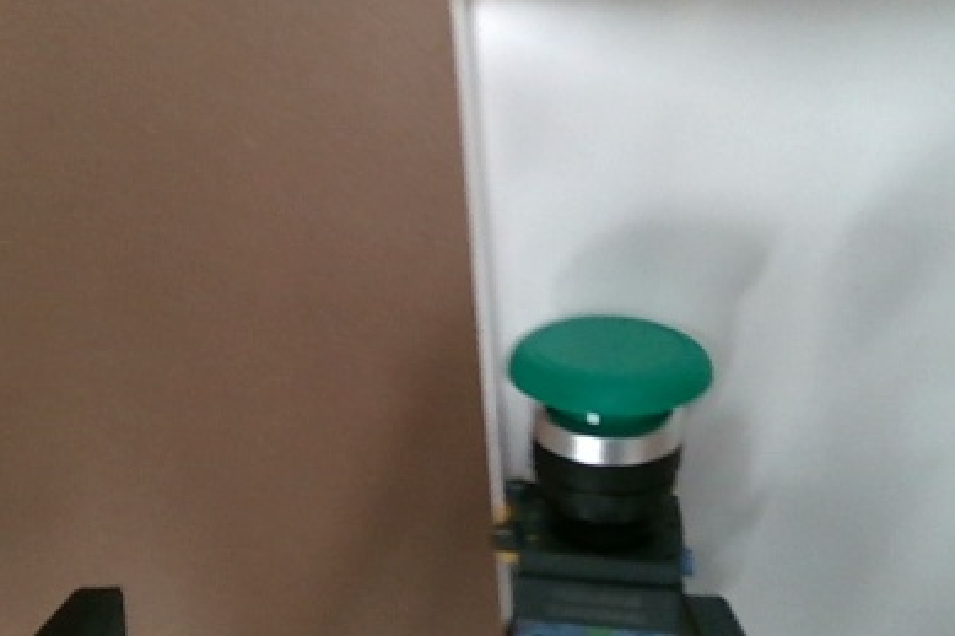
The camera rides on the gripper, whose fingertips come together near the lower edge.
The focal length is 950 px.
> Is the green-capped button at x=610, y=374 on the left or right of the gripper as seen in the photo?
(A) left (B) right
(B)
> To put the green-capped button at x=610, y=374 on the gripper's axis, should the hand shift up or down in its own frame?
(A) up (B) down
(A)
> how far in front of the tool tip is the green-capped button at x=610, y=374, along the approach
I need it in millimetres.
8 millimetres
